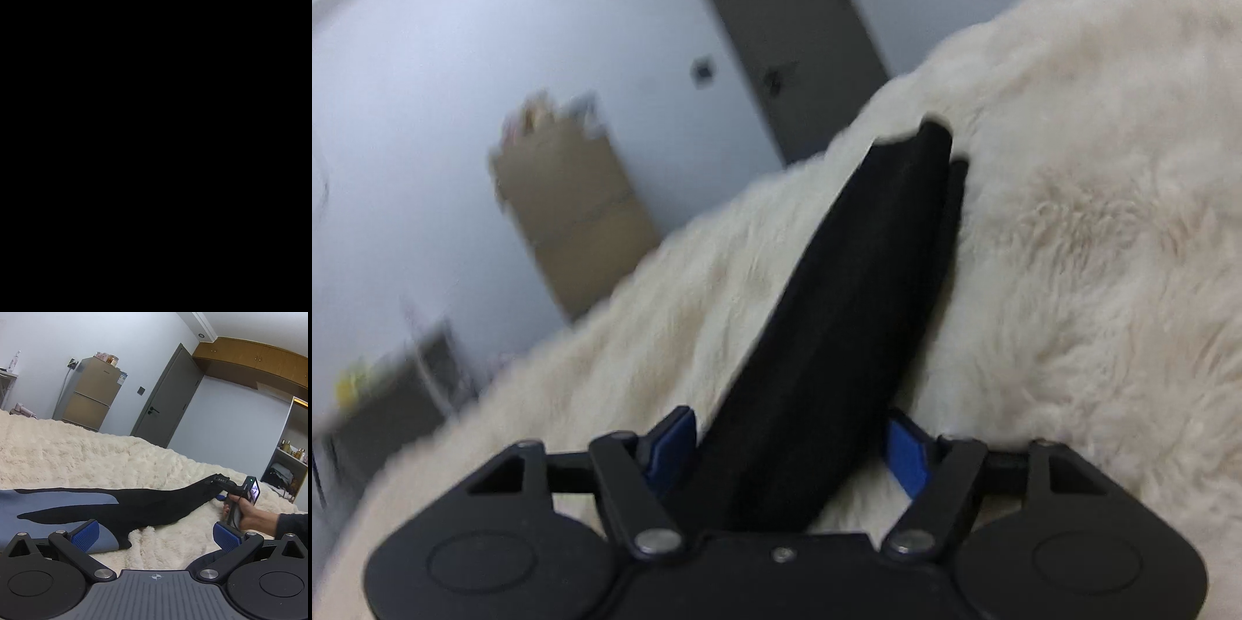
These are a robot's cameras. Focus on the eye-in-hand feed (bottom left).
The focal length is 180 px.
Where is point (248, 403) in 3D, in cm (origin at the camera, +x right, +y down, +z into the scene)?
(142.3, -98.0, 233.5)

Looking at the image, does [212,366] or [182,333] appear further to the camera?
[212,366]

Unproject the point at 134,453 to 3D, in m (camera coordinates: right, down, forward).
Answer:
(-0.107, -0.072, 1.011)

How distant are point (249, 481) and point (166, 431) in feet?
8.037

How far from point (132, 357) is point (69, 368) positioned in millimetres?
776

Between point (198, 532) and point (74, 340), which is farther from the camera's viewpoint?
point (74, 340)

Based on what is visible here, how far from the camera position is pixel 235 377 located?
2.370m

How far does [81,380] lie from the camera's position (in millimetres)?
1250

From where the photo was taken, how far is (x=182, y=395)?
2.735 meters

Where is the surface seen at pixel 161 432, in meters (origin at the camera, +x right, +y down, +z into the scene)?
(0.113, -0.536, 2.794)

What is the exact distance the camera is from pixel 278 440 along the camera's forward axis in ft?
6.145

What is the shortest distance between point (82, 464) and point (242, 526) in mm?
555

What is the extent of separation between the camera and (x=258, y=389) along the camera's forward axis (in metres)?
2.267

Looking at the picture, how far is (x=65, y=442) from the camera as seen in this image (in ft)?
2.039

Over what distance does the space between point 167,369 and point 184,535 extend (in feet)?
8.057

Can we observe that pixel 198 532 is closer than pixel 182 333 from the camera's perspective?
Yes

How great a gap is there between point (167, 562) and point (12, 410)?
1.629 metres

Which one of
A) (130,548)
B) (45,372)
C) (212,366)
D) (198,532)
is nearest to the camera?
(130,548)

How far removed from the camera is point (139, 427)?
2.443m

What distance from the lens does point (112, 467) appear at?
0.685m

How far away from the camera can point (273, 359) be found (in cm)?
169.1

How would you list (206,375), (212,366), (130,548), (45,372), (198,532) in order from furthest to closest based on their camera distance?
1. (206,375)
2. (212,366)
3. (45,372)
4. (198,532)
5. (130,548)

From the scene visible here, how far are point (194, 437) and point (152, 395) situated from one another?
0.945m
